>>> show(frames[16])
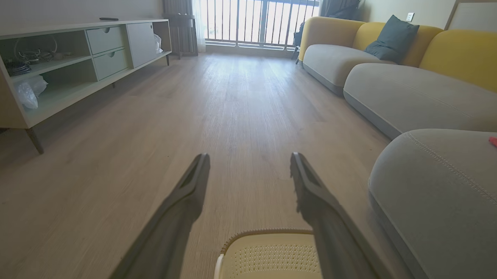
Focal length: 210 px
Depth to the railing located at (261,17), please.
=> The depth of the railing located at (261,17) is 3.23 metres.
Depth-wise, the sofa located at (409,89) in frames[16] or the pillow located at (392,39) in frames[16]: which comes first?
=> Between the sofa located at (409,89) in frames[16] and the pillow located at (392,39) in frames[16], the one more in the foreground is the sofa.
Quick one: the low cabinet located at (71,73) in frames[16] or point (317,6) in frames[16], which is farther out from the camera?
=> For point (317,6) in frames[16] versus the low cabinet located at (71,73) in frames[16], the deeper object is point (317,6) in frames[16].
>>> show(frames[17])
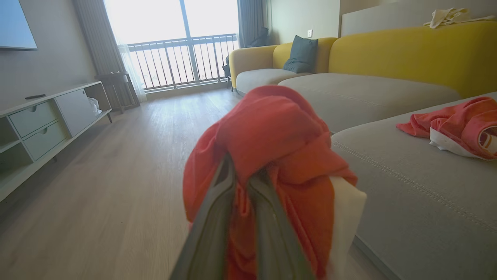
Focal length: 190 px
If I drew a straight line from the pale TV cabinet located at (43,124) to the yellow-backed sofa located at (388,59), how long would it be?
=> The pale TV cabinet located at (43,124) and the yellow-backed sofa located at (388,59) sit about 2.29 metres from each other.
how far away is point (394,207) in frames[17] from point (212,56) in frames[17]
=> The segment joining point (212,56) in frames[17] and point (394,207) in frames[17] has a length of 3.54 metres.
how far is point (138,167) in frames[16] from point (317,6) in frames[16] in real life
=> A string stretched from point (317,6) in frames[16] to point (138,167) in frames[16] would measure 3.48 metres.
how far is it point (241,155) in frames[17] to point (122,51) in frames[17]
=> Taking depth into account, point (241,155) in frames[17] and point (122,51) in frames[17] are 3.53 metres apart.
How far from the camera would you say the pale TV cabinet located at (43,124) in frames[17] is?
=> The picture puts the pale TV cabinet located at (43,124) in frames[17] at a depth of 1.18 metres.
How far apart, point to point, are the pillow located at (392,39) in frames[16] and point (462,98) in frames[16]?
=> The actual distance between the pillow located at (392,39) in frames[16] and point (462,98) in frames[16] is close to 1.09 metres.
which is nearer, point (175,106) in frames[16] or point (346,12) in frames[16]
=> Between point (346,12) in frames[16] and point (175,106) in frames[16], the nearer to the camera turns out to be point (175,106) in frames[16].
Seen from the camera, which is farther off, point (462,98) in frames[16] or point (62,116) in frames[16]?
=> Comparing point (62,116) in frames[16] and point (462,98) in frames[16], the more distant object is point (62,116) in frames[16].
